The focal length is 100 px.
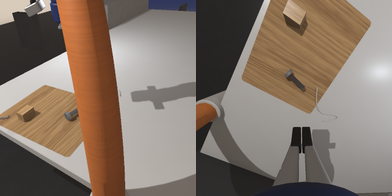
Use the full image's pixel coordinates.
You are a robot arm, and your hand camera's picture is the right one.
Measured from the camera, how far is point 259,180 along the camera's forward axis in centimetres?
49.9

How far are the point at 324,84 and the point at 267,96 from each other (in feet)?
0.706

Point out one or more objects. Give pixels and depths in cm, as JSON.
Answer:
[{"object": "bolt", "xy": [294, 79], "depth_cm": 32.6}, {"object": "block", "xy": [294, 14], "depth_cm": 25.5}]

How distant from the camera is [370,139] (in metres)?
0.420

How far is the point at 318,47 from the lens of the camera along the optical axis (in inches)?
12.10

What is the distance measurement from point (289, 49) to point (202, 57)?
110.4cm

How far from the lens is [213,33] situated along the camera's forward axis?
923 mm

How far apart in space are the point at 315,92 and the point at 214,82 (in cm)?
114.2

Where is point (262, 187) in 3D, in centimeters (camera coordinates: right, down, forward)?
(-14.5, 42.3, 48.2)

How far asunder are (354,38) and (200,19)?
48.26 inches

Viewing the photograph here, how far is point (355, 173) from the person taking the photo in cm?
49.9

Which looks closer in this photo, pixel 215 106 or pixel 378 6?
pixel 378 6

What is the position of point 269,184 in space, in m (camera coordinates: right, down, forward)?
(-0.115, 0.433, 0.508)

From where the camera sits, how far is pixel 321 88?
352 millimetres

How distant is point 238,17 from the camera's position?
2.846ft

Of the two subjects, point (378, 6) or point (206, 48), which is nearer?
point (378, 6)

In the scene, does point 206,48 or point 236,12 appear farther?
point 206,48

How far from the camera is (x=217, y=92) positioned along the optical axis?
1.110m
